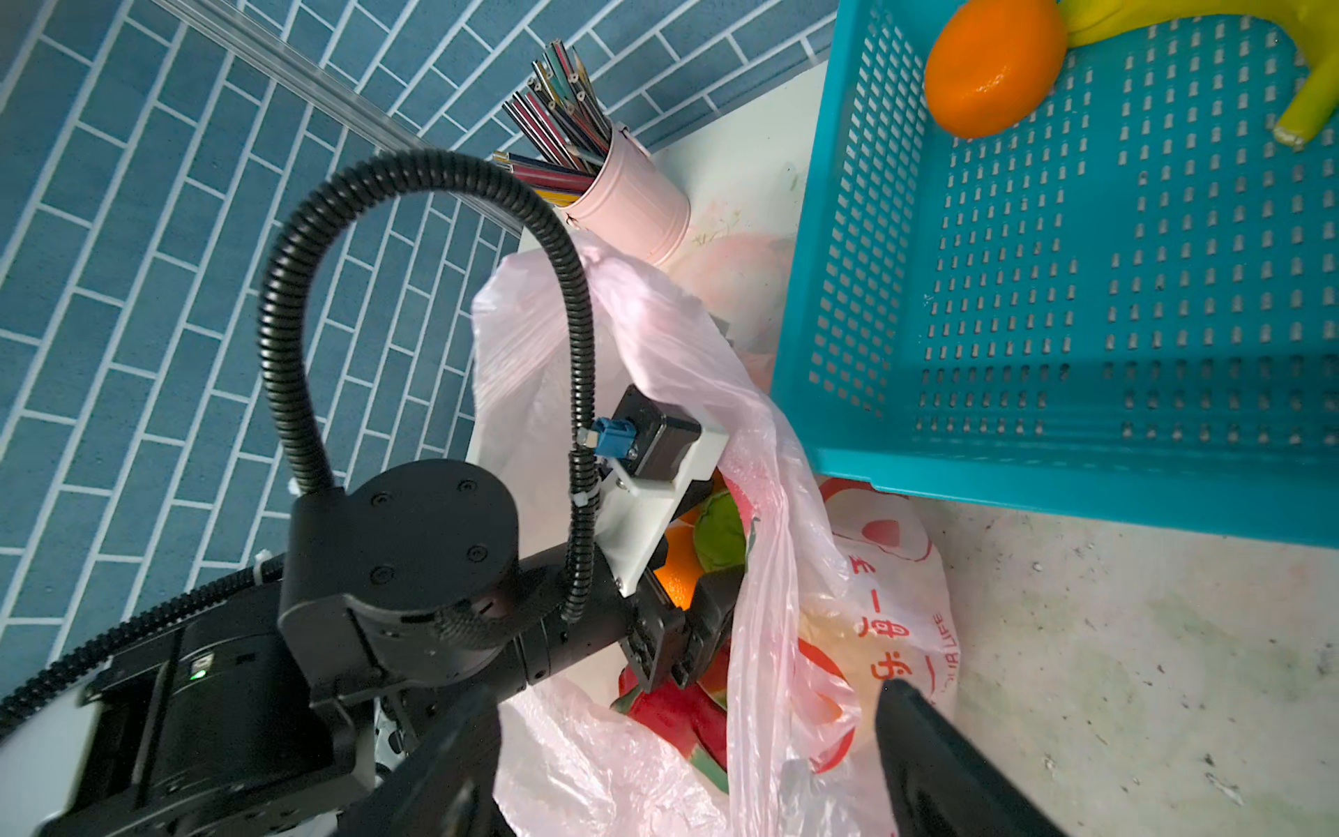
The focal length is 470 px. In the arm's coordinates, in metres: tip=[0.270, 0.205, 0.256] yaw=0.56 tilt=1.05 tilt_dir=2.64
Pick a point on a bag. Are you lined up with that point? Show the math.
Bag: at (593, 774)
Where the gripper would land, going straight down: (931, 670)
Offset right in the image ≈ -0.164 m
Offset up in the image ≈ -0.049 m
Image right, in the arm's axes = (cos(yaw), sin(yaw)) = (cos(0.56), sin(0.56)) = (0.847, 0.531)
Image up, in the arm's axes = (-sin(yaw), cos(yaw)) = (-0.531, 0.847)
Move = offset right × image right + offset up × image up = -0.164 × (0.847, 0.531) + (-0.049) × (-0.531, 0.847) = (-0.113, -0.129) m
Target = tip + move = (0.270, 0.205) + (-0.113, -0.129) = (0.157, 0.076) m
Distance to move = √((-0.113)² + (-0.129)²) = 0.171 m
Lined up (within 0.02 m)? 0.171 ≥ 0.02, so no
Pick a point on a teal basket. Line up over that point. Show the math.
Teal basket: at (1062, 312)
Where the gripper would land, going straight down: (931, 670)
Offset right in the image ≈ 0.093 m
Offset up in the image ≈ 0.178 m
Image right, in the arm's axes = (cos(yaw), sin(yaw)) = (cos(0.56), sin(0.56)) = (0.847, 0.531)
Image up, in the arm's axes = (-sin(yaw), cos(yaw)) = (-0.531, 0.847)
Move = offset right × image right + offset up × image up = 0.093 × (0.847, 0.531) + 0.178 × (-0.531, 0.847) = (-0.016, 0.200) m
Target = tip + move = (0.270, 0.205) + (-0.016, 0.200) = (0.254, 0.405) m
Distance to move = √((-0.016)² + 0.200²) = 0.201 m
Already lined up (within 0.02 m)? 0.201 ≥ 0.02, so no
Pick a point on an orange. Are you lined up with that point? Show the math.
Orange: at (997, 56)
Where the gripper would land, going straight down: (931, 670)
Offset right in the image ≈ 0.100 m
Offset up in the image ≈ 0.315 m
Image right, in the arm's axes = (cos(yaw), sin(yaw)) = (cos(0.56), sin(0.56)) = (0.847, 0.531)
Image up, in the arm's axes = (-sin(yaw), cos(yaw)) = (-0.531, 0.847)
Move = offset right × image right + offset up × image up = 0.100 × (0.847, 0.531) + 0.315 × (-0.531, 0.847) = (-0.083, 0.320) m
Target = tip + move = (0.270, 0.205) + (-0.083, 0.320) = (0.187, 0.525) m
Distance to move = √((-0.083)² + 0.320²) = 0.331 m
Lined up (within 0.02 m)? 0.331 ≥ 0.02, so no
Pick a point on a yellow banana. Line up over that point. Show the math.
Yellow banana: at (1085, 27)
Where the gripper would land, going straight down: (931, 670)
Offset right in the image ≈ 0.145 m
Offset up in the image ≈ 0.331 m
Image right, in the arm's axes = (cos(yaw), sin(yaw)) = (cos(0.56), sin(0.56)) = (0.847, 0.531)
Image up, in the arm's axes = (-sin(yaw), cos(yaw)) = (-0.531, 0.847)
Move = offset right × image right + offset up × image up = 0.145 × (0.847, 0.531) + 0.331 × (-0.531, 0.847) = (-0.053, 0.357) m
Target = tip + move = (0.270, 0.205) + (-0.053, 0.357) = (0.217, 0.562) m
Distance to move = √((-0.053)² + 0.357²) = 0.361 m
Already lined up (within 0.02 m)? 0.361 ≥ 0.02, so no
